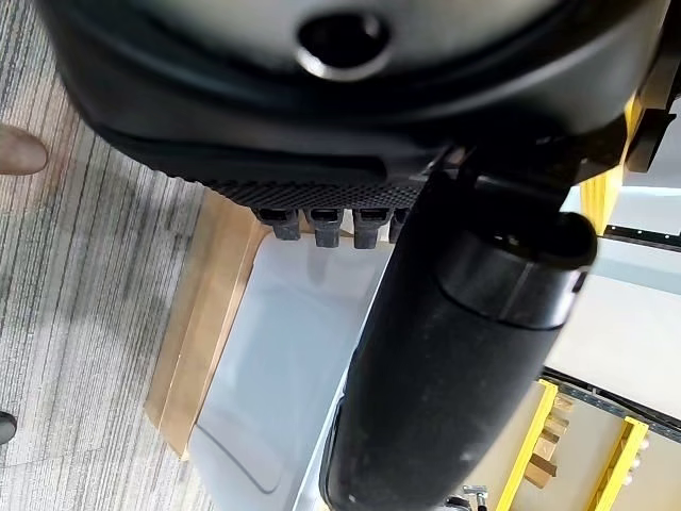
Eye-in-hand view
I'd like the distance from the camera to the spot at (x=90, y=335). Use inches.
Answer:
21.7 in
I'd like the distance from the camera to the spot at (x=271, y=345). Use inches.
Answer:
19.1 in
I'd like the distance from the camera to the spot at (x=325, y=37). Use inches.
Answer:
1.7 in
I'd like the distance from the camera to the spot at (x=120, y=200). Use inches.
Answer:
20.9 in
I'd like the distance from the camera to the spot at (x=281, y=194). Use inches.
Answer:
3.4 in
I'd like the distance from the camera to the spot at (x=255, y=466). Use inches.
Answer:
17.5 in
